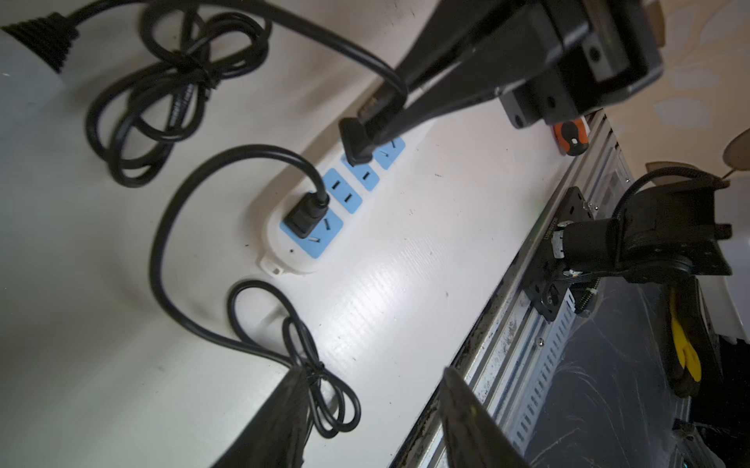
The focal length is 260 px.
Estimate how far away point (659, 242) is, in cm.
25.8
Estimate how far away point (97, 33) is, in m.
0.16
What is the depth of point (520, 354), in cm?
31.1
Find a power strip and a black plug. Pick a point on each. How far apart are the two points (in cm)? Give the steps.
Power strip: pixel (295, 256), depth ≈ 17.2 cm
Black plug: pixel (308, 211), depth ≈ 16.7 cm
Offset in the image plane ≈ 2.9 cm
Depth offset = 17.2 − 16.7 = 0.5 cm
Distance = √(offset in the image plane² + depth offset²) = √(2.9² + 0.5²) = 2.9 cm
